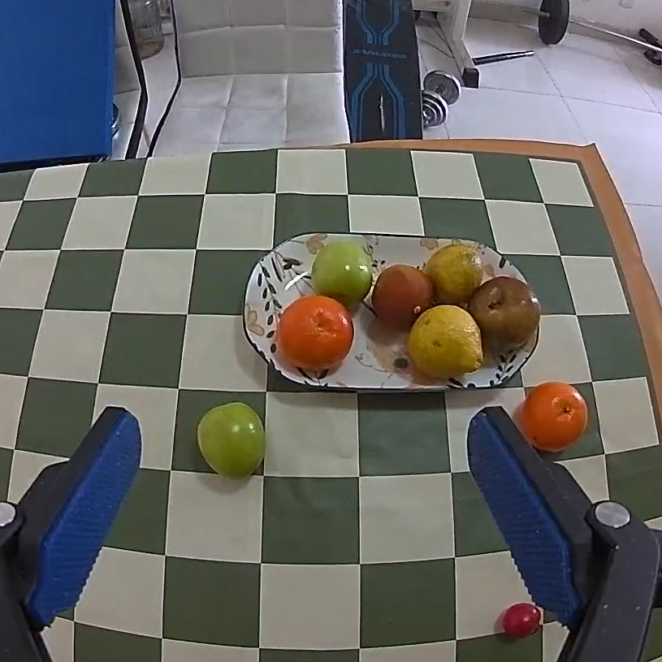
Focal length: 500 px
Give your best guess for how wide the loose green apple is. 54mm
Which lies at a shorter distance from the camera: the loose green apple or the oval patterned plate? The loose green apple
Do you think the loose orange or the white chair is closer to the camera? The loose orange
